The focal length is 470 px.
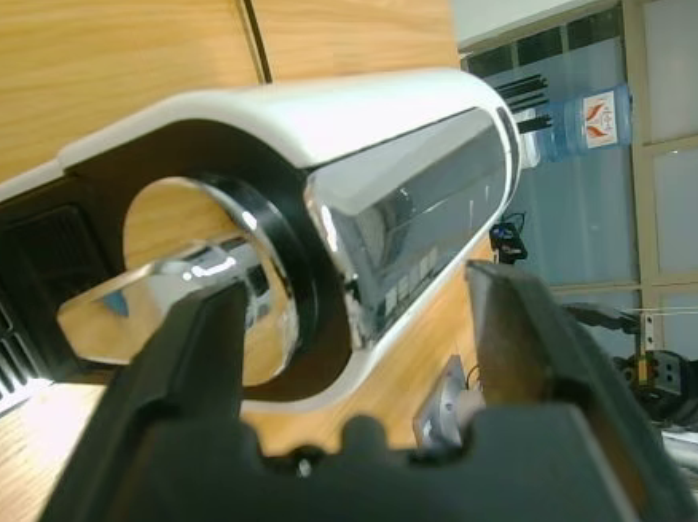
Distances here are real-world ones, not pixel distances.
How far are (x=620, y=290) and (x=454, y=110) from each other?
3.106m

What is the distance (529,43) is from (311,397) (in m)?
3.006

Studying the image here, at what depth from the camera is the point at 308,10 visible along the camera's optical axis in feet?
1.658

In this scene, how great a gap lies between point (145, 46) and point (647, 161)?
291.3cm

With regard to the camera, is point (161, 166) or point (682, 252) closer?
point (161, 166)

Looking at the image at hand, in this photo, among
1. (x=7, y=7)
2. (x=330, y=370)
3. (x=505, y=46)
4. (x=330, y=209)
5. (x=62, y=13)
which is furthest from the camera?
(x=505, y=46)

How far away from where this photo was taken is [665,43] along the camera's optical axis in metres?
2.488

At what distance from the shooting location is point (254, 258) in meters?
0.124

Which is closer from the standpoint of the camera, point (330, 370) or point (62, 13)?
point (330, 370)

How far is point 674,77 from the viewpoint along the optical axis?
98.57 inches

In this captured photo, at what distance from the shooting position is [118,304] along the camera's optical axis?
0.123m

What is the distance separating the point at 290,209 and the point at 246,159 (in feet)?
0.058

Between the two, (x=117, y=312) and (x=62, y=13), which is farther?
(x=62, y=13)

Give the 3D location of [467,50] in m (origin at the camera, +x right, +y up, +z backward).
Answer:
(0.634, 1.117, -2.697)

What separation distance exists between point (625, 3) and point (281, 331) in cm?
303.1

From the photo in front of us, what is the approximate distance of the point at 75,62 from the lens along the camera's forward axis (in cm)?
28.9

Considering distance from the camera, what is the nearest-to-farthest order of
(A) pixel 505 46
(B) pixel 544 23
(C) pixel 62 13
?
(C) pixel 62 13, (B) pixel 544 23, (A) pixel 505 46

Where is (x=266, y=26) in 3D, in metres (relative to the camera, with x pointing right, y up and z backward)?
(-0.073, 0.206, -0.447)

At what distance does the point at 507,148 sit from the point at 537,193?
2907 mm

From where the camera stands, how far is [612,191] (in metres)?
2.760

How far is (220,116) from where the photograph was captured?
127 mm

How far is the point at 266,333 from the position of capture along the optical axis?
0.435 ft

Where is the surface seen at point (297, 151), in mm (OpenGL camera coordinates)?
(-13, 27, -121)
